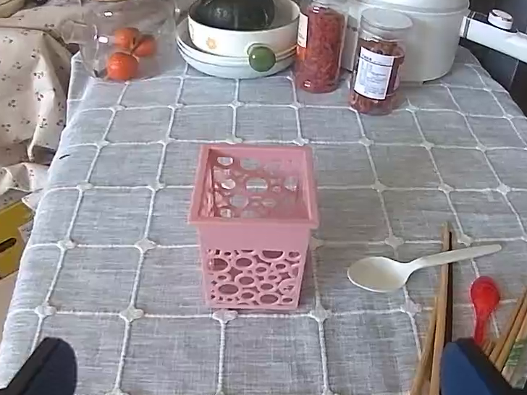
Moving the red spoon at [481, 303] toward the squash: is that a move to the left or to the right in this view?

Left

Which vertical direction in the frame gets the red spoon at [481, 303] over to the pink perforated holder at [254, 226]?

Up

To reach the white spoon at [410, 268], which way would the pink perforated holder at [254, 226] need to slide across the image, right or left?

Right

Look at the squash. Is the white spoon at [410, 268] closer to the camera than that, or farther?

Closer

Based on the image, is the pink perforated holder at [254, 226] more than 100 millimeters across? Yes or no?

No

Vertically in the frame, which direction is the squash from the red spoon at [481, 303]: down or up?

Up

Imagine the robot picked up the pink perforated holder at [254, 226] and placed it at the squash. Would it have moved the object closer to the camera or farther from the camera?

Farther

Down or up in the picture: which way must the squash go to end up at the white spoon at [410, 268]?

Down

